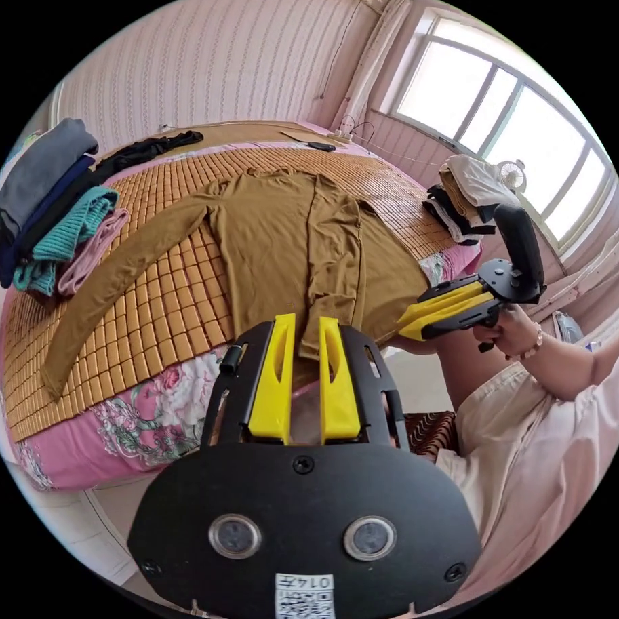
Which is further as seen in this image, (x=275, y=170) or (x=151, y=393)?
(x=275, y=170)

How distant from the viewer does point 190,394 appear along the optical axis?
0.196m

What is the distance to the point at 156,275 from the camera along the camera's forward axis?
0.257 metres

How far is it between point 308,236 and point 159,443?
1.403ft

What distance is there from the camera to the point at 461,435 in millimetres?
221

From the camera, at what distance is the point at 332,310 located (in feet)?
0.991

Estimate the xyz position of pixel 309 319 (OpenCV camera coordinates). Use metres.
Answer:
(0.000, 0.015, 0.284)

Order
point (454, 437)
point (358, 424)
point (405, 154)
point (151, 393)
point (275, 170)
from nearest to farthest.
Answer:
point (358, 424) → point (151, 393) → point (454, 437) → point (275, 170) → point (405, 154)

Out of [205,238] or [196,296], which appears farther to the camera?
[205,238]

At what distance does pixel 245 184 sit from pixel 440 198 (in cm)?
74.0

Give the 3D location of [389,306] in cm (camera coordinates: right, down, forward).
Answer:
(15.4, -0.6, 34.9)

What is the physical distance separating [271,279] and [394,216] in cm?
48.7

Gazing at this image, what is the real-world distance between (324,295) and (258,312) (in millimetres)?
110

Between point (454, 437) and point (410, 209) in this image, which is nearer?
point (454, 437)

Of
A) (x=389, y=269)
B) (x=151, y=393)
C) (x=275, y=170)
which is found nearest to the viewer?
(x=151, y=393)

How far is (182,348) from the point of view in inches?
8.49

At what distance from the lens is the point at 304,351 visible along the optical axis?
10.12 inches

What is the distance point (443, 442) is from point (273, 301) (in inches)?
15.05

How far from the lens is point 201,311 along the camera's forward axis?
252 millimetres

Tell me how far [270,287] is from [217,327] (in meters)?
0.101

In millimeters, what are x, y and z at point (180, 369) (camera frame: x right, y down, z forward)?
(-167, 76, 204)

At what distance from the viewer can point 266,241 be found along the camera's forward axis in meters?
0.347

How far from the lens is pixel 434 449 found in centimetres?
23.1
